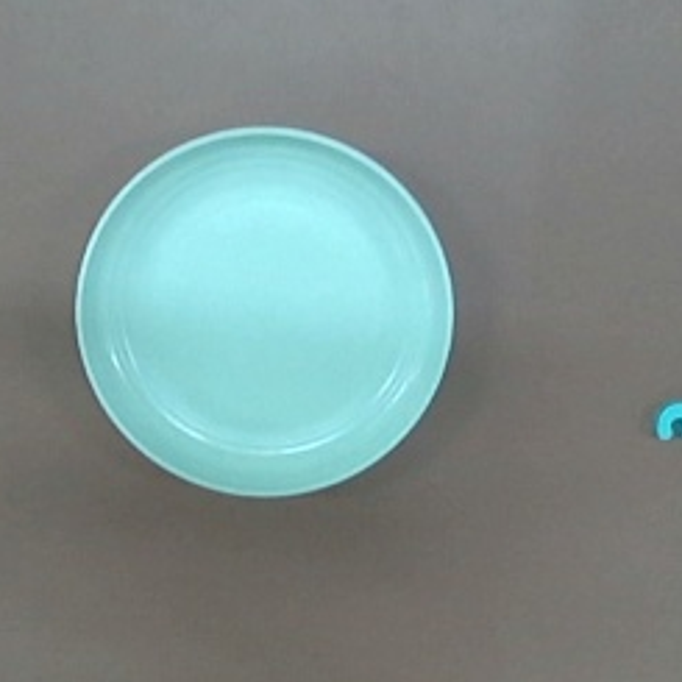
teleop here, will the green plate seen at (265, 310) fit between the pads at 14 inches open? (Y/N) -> Y.
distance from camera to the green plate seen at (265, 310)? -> Somewhere near 588 millimetres.
